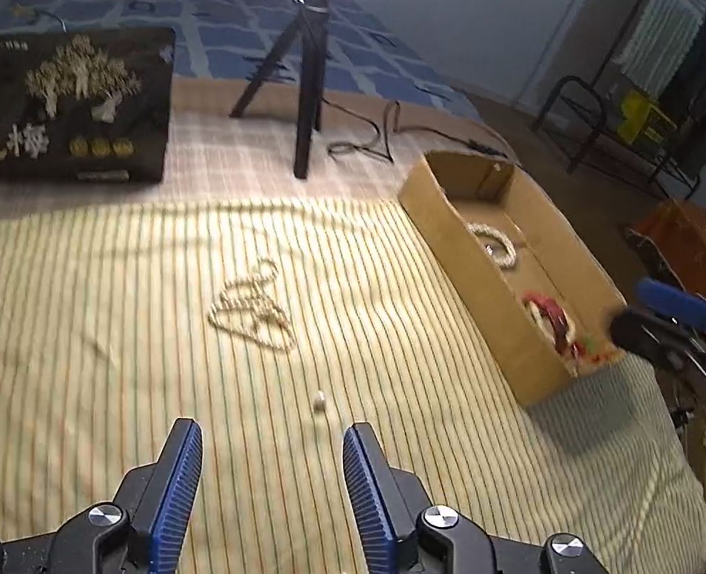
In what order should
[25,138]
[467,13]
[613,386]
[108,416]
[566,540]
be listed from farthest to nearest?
[467,13] > [613,386] > [25,138] > [108,416] > [566,540]

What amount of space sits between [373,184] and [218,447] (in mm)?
332

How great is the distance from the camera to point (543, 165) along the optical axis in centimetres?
172.9

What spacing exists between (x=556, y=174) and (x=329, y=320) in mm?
1738

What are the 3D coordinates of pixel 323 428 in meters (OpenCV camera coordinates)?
(-0.017, 0.091, 0.275)

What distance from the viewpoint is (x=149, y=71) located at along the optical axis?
0.289 metres

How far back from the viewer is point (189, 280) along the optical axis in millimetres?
309

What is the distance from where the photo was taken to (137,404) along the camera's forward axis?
23.7cm

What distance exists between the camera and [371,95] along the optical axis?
0.685 m

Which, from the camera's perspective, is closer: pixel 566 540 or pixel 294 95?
pixel 566 540

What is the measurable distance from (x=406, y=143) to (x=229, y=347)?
0.405 meters

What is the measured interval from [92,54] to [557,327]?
0.426 m

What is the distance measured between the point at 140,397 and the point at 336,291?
175mm

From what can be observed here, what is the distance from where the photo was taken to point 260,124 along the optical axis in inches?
19.12

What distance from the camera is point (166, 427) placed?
23.5cm

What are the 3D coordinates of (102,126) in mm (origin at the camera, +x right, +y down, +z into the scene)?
(-198, -138, 302)

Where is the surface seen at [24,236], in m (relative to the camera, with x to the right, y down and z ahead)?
(-0.252, -0.045, 0.272)

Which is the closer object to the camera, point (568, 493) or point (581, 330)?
point (568, 493)

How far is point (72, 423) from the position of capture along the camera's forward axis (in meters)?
0.211

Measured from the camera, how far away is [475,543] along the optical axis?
0.071 metres

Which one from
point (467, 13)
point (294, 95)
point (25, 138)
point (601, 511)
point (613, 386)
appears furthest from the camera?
point (467, 13)

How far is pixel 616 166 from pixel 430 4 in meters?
1.494

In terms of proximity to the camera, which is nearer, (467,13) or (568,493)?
(568,493)
